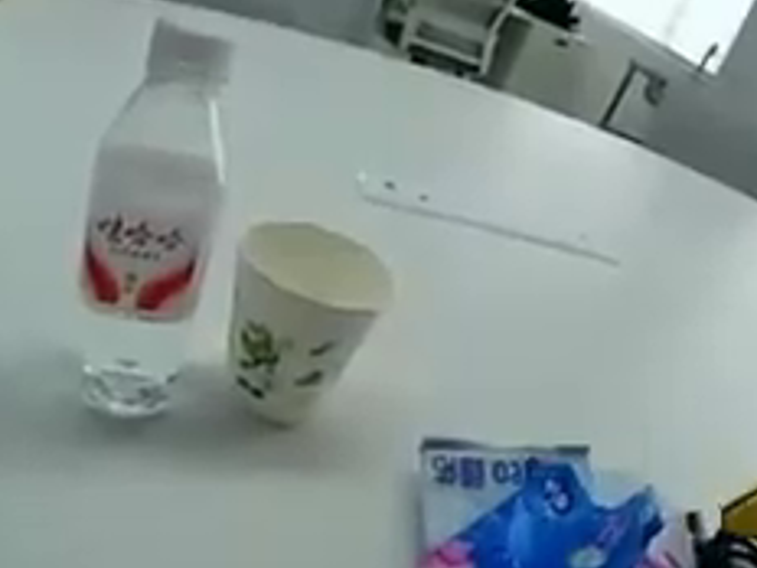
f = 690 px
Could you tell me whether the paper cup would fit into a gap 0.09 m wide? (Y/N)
Y
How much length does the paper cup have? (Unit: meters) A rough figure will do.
roughly 0.09 m
